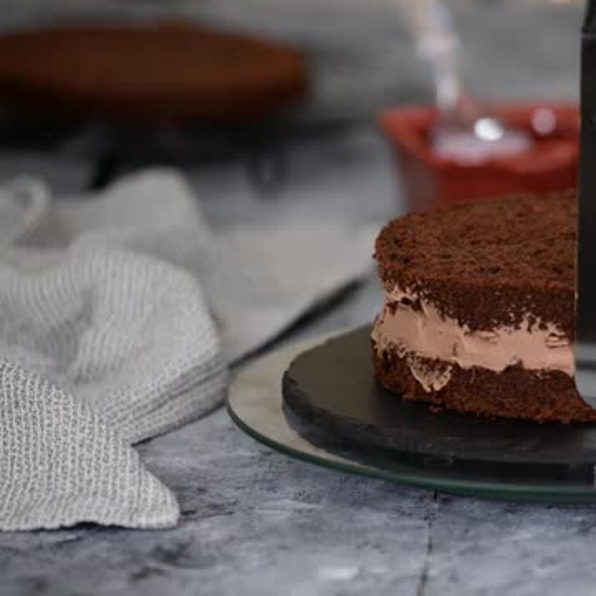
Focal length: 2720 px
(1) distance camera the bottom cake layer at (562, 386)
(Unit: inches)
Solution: Roughly 45.2 in from the viewpoint.
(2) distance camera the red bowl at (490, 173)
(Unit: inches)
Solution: Roughly 62.4 in from the viewpoint.
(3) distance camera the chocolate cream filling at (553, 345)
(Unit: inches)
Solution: Roughly 45.3 in from the viewpoint.
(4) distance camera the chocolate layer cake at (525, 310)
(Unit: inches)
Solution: Roughly 45.2 in from the viewpoint.
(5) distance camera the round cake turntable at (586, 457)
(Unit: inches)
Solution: Roughly 43.4 in from the viewpoint.
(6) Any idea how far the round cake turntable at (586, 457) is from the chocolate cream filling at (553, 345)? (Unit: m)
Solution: About 0.068 m, straight-line.
